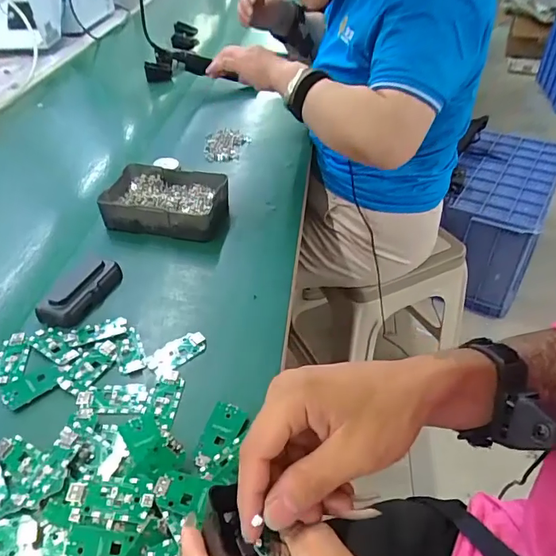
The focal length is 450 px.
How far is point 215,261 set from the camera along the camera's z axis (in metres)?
0.602

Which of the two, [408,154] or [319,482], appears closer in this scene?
[319,482]

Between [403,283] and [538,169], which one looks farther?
[538,169]

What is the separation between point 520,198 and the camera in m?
1.402

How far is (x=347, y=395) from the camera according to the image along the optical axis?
24.1 centimetres

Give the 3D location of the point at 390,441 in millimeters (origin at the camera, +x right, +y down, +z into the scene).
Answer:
(60, 88, 239)

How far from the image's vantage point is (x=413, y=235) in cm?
84.6

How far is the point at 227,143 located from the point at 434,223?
0.416 meters

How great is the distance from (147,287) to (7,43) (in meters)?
1.263

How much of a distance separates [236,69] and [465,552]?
687 millimetres

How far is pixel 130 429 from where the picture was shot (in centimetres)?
39.5

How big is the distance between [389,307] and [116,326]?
2.055ft

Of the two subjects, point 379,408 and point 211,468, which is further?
point 211,468

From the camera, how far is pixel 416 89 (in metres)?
0.601

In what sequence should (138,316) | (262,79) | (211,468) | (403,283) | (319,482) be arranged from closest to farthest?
(319,482), (211,468), (138,316), (262,79), (403,283)

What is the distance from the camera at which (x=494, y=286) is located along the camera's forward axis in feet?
4.756

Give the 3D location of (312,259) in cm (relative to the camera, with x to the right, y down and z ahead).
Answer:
(6.5, -3.4, 87.0)

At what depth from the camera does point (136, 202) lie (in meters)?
0.661

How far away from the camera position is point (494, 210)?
4.428ft

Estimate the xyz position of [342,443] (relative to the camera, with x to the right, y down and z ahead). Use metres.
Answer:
(0.034, 0.088, 0.235)

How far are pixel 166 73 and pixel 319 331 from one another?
83.1cm

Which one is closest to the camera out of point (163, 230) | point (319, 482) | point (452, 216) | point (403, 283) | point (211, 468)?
point (319, 482)

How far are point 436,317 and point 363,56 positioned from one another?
78.2cm
